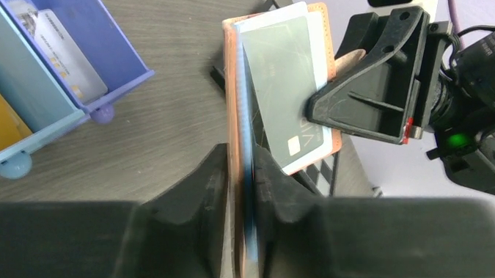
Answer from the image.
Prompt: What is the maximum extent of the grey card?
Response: 3.3 inches

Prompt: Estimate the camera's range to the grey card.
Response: 7.0 inches

